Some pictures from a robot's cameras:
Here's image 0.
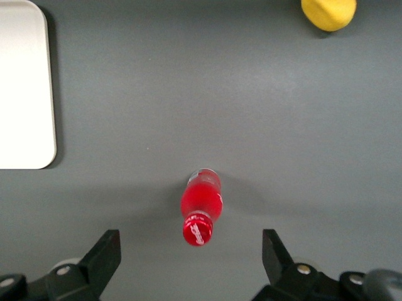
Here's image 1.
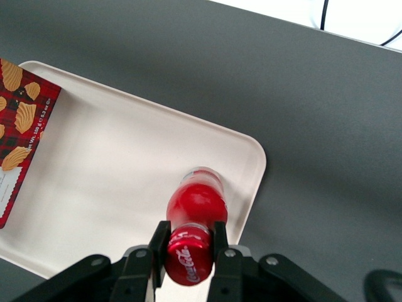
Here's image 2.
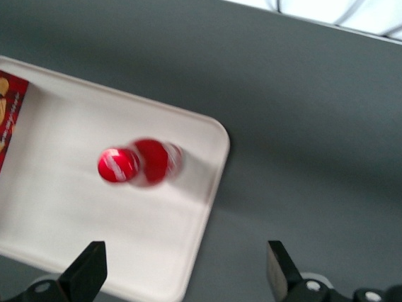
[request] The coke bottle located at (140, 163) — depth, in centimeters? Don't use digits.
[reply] twenty-three centimetres
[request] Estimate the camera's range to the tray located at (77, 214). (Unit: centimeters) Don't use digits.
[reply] thirty-eight centimetres
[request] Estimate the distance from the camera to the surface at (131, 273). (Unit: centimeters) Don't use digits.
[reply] thirty-eight centimetres
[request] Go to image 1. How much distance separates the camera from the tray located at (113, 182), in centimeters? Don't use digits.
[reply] thirty-three centimetres
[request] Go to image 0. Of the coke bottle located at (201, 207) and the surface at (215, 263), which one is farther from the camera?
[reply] the surface at (215, 263)
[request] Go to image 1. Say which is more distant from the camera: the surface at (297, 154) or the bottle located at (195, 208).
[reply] the surface at (297, 154)
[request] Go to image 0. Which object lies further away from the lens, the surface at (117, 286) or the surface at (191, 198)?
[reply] the surface at (117, 286)
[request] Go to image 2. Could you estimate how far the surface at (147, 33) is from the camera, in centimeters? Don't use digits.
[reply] thirty-nine centimetres
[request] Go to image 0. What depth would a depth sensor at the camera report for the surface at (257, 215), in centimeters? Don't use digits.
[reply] forty centimetres
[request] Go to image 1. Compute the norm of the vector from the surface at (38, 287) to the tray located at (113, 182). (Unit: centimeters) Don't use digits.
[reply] twenty-four centimetres
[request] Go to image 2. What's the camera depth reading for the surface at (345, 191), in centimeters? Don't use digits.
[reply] thirty-seven centimetres
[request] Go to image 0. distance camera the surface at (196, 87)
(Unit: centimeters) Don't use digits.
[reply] thirty-eight centimetres
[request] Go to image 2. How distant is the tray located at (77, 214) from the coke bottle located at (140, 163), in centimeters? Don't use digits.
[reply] twenty-two centimetres
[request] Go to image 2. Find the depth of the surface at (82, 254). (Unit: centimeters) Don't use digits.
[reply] twelve centimetres
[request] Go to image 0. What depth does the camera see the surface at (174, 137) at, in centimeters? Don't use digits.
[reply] thirty-nine centimetres
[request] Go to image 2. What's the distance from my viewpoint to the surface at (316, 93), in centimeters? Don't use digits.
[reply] thirty-seven centimetres
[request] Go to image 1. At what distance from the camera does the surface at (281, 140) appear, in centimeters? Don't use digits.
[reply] thirty-one centimetres
